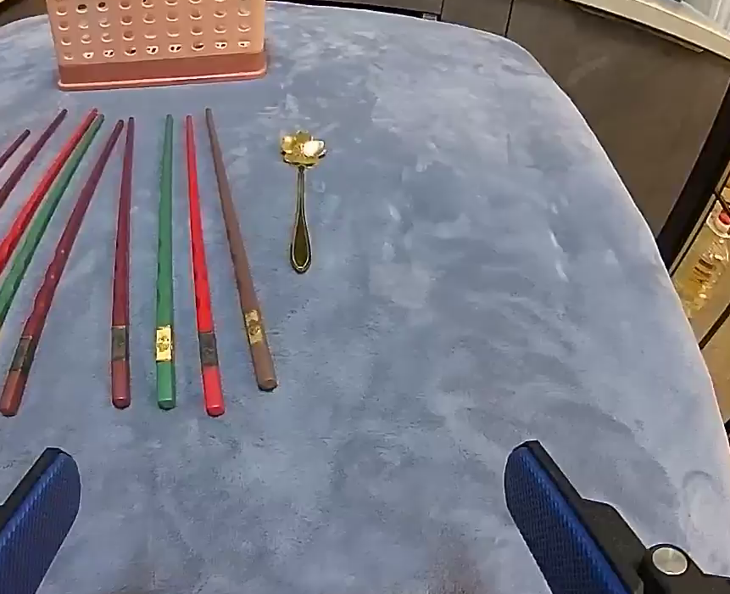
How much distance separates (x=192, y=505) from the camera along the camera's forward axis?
177mm

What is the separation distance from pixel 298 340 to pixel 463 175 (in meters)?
0.177

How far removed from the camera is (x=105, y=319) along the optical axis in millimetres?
227

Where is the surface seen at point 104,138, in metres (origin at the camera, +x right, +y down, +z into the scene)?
(-0.182, -0.114, 0.329)

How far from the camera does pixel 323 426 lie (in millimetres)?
209

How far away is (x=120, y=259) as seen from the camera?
0.819 feet

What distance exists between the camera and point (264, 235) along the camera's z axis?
0.279 meters

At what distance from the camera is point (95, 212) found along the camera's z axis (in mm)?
275

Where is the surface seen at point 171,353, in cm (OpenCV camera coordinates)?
(-8.3, 2.4, 21.6)

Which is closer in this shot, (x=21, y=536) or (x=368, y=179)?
(x=21, y=536)

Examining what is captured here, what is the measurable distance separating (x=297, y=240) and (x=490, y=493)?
0.531 ft

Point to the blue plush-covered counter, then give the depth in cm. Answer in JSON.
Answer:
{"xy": [462, 331], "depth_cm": 25.2}

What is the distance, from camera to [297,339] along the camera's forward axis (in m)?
0.236

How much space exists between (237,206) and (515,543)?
22.7 cm

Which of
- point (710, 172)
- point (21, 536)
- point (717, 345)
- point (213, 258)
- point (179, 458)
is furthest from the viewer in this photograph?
point (717, 345)

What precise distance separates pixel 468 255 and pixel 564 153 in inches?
6.62

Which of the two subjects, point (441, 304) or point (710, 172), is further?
point (710, 172)

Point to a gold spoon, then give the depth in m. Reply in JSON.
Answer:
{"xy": [303, 195], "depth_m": 0.306}

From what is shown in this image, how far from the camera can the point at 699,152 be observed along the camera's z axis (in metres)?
0.967
